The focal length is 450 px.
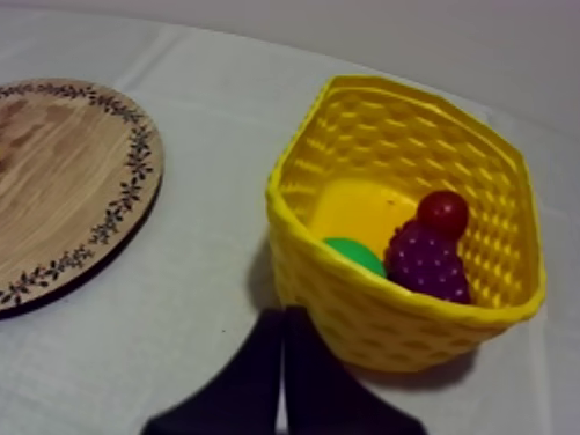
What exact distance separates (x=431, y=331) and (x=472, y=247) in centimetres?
15.3

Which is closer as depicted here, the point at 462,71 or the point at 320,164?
the point at 320,164

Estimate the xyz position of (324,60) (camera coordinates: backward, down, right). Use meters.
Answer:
(-0.580, -0.211, 0.046)

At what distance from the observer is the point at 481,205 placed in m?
0.363

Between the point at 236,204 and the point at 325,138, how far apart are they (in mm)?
89

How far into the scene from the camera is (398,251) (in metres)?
0.320

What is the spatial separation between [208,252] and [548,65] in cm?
53.0

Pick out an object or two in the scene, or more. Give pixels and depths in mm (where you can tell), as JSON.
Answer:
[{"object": "green fruit", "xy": [357, 255]}, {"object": "basket", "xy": [345, 295], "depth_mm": 223}]

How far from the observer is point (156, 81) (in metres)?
0.476

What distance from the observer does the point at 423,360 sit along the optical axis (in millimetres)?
253

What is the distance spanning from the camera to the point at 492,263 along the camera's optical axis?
0.311 meters

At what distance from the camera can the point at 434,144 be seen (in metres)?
0.376

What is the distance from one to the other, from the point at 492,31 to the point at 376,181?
315 millimetres

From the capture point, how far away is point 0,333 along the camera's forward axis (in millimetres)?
244

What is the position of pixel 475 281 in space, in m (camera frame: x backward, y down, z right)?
(-0.319, 0.049, 0.140)

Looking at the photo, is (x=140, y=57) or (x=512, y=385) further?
(x=140, y=57)

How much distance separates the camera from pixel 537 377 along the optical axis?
297 mm

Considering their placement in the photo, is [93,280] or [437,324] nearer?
[437,324]
